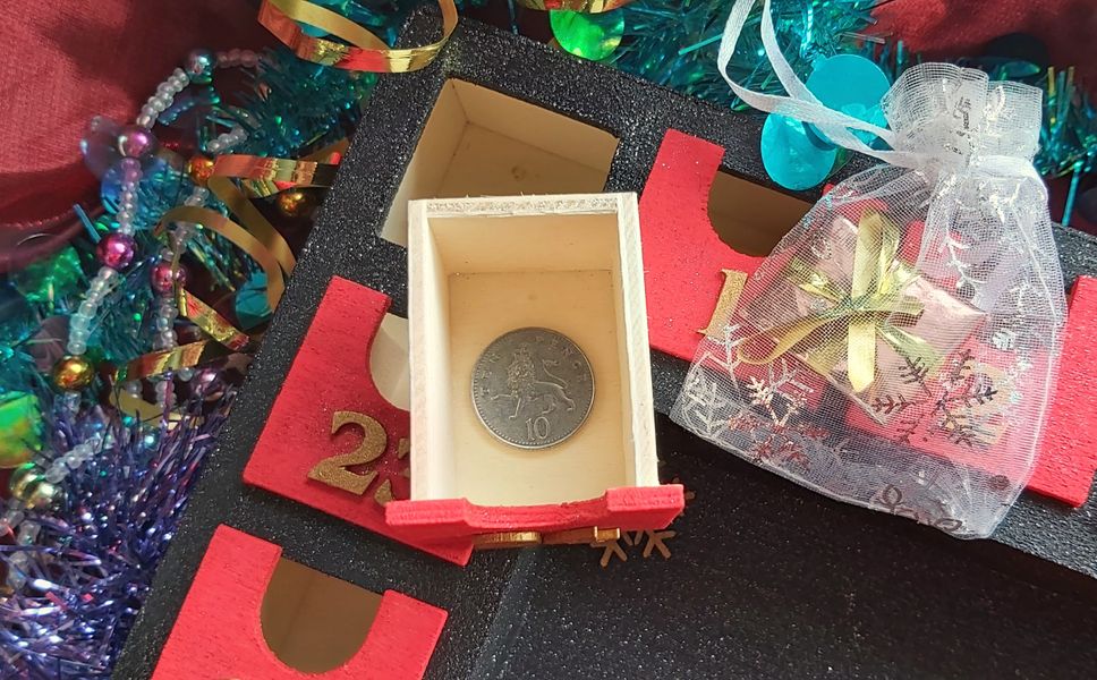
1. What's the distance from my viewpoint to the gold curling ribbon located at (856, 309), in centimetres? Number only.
23.4
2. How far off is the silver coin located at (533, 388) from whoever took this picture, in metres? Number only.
0.269
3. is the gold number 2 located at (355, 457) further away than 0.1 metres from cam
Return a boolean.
True
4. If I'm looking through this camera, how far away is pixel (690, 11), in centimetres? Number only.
26.0
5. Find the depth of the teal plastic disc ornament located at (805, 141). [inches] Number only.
9.8
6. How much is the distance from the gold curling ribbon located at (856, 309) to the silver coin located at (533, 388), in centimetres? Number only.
7.2
